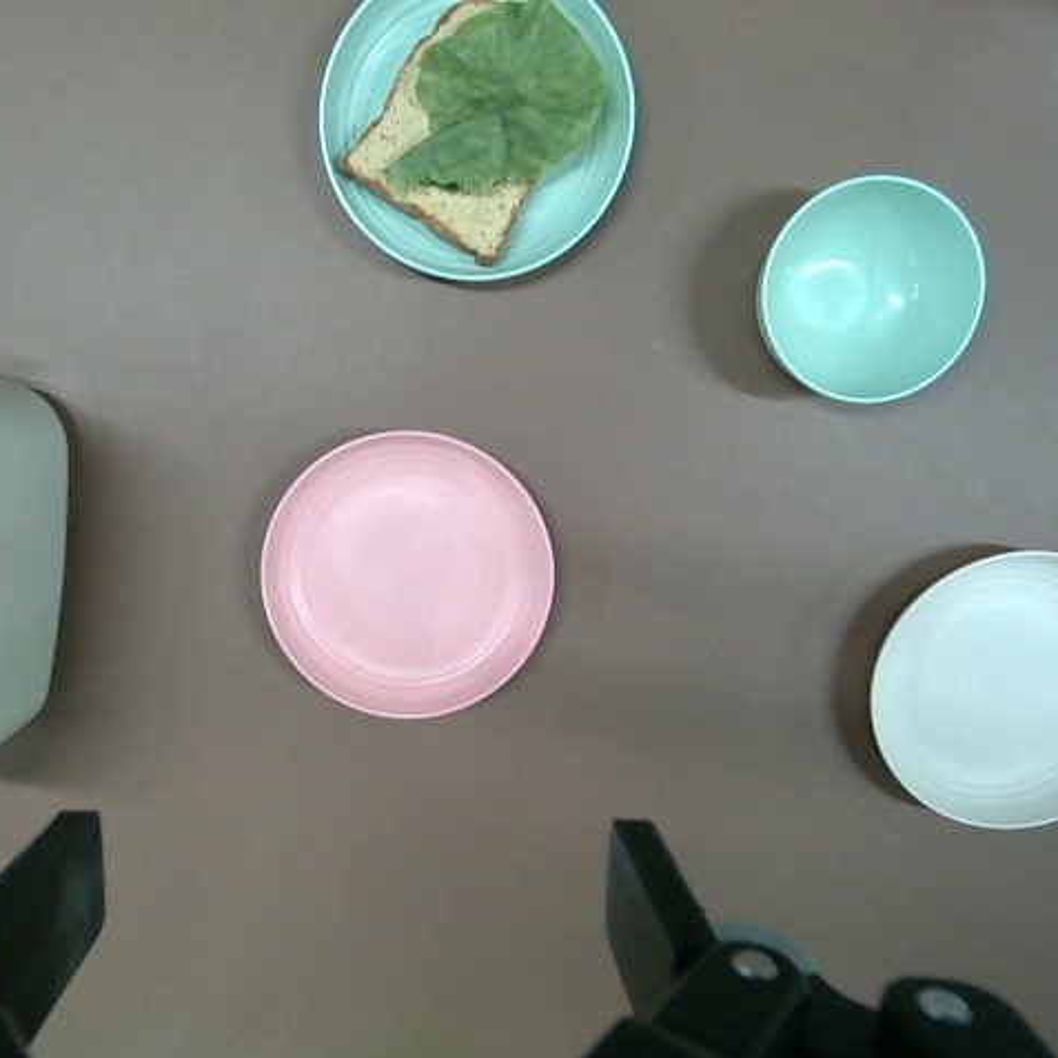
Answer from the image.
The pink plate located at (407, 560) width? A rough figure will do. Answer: about 8 inches
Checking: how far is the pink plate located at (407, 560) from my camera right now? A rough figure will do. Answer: about 24 inches
